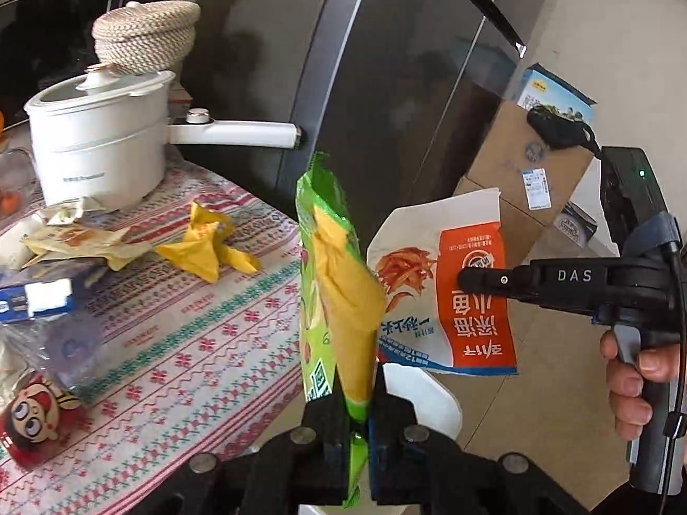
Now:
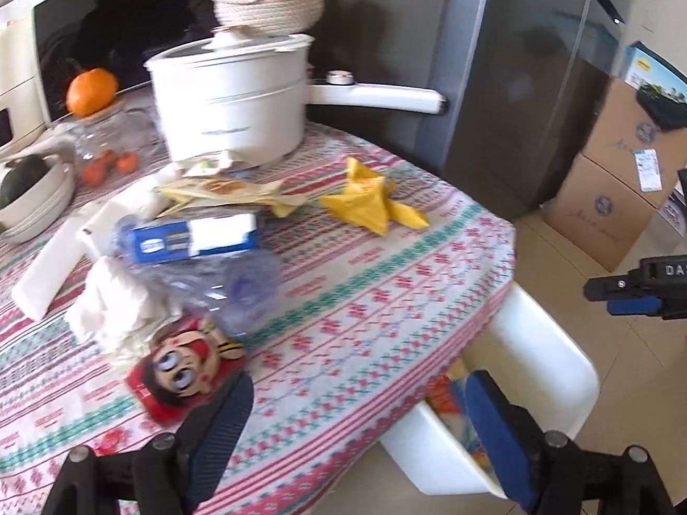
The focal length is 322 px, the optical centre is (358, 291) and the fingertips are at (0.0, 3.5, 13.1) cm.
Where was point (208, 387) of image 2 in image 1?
[55, 434]
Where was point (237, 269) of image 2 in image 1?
[62, 330]
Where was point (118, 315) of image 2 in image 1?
out of view
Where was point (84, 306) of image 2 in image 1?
out of view
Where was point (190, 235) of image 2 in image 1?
[27, 298]
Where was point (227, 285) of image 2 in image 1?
[53, 345]
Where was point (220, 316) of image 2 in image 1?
[55, 372]
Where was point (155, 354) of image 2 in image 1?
[13, 404]
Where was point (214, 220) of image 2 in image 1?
[42, 285]
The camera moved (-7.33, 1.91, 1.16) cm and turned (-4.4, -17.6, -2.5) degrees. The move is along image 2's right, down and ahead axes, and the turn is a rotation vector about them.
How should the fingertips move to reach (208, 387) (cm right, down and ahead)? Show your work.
Same point in image 1: (55, 434)
Lens distortion: too large to triangulate
Estimated depth: about 19.2 cm
Right of the camera: about -10.1 cm
Down from the camera: about 6.4 cm
From the fingertips = (right, down, depth) - fingertips = (-10.1, 6.4, 19.2) - (0.0, 3.5, 13.1) = (-10.1, 2.9, 6.1) cm
Between the fingers? no
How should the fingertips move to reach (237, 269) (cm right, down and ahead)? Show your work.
Same point in image 1: (62, 330)
Lens distortion: too large to triangulate
Estimated depth: about 18.1 cm
Right of the camera: about -7.2 cm
Down from the camera: about -1.3 cm
From the fingertips = (right, down, depth) - fingertips = (-7.2, -1.3, 18.1) - (0.0, 3.5, 13.1) = (-7.2, -4.8, 5.0) cm
Between the fingers? no
